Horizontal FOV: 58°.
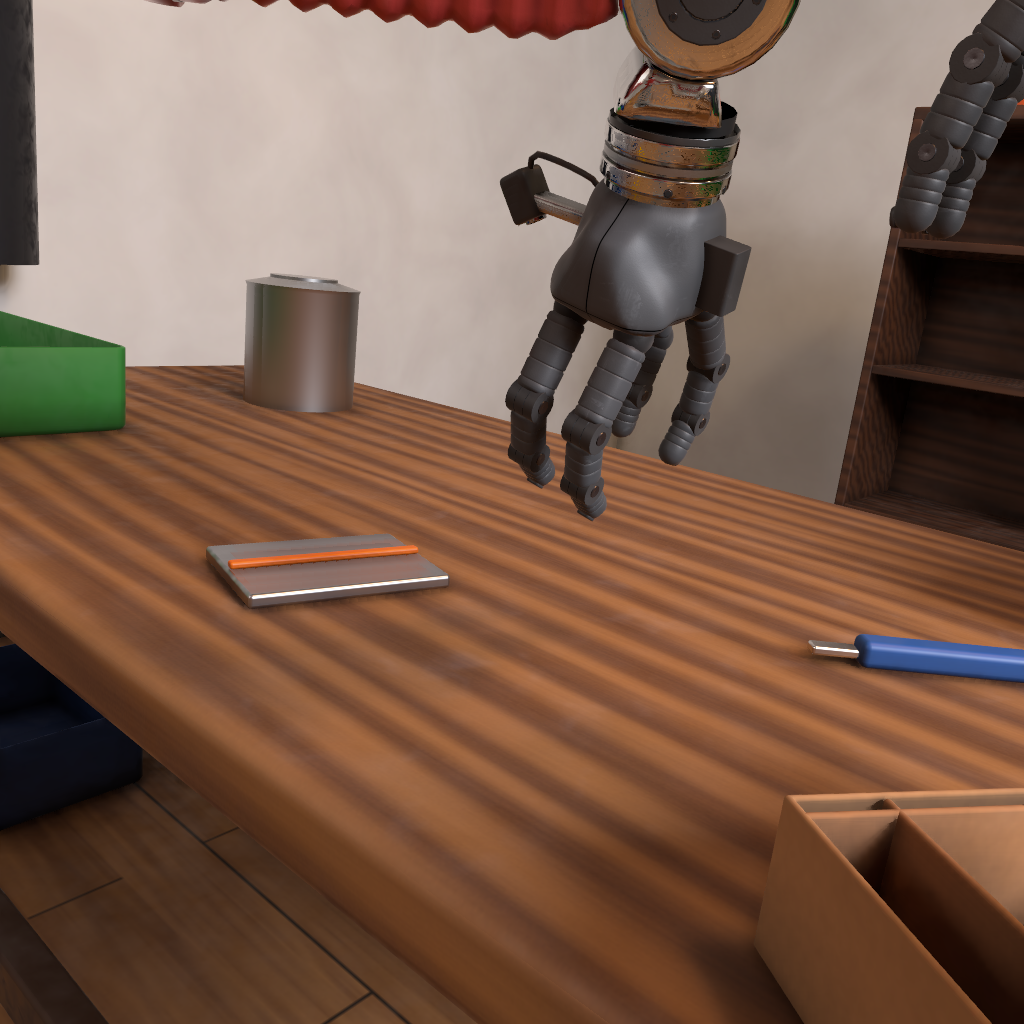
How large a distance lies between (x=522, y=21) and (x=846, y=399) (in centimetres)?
304.1

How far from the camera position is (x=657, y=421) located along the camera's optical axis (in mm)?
3683

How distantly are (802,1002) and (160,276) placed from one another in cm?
222.7

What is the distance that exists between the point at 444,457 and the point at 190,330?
1.478 metres

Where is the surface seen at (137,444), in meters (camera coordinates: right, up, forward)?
(-0.385, 0.069, 0.944)

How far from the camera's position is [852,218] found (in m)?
3.081

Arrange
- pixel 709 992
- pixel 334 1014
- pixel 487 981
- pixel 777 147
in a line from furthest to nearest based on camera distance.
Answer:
pixel 777 147 > pixel 334 1014 > pixel 487 981 > pixel 709 992

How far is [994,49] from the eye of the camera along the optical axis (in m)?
0.334

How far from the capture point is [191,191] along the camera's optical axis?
218.9 centimetres

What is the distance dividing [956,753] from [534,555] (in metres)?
0.340

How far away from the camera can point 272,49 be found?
2.252m

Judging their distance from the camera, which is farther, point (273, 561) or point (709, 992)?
point (273, 561)

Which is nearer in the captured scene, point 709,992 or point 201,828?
point 709,992

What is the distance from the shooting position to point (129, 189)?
207.9 centimetres

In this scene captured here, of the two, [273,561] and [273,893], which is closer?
[273,561]

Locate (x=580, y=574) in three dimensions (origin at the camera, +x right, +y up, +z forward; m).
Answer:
(0.052, -0.047, 0.693)

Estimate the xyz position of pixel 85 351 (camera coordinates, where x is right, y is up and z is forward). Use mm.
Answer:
(-438, 165, 945)

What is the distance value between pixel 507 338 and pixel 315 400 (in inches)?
78.57

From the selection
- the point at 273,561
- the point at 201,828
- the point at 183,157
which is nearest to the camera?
the point at 273,561

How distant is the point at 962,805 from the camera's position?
0.320 metres

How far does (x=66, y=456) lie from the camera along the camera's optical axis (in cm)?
86.7

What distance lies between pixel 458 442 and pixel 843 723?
2.344 ft

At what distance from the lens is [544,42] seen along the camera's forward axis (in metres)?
2.936
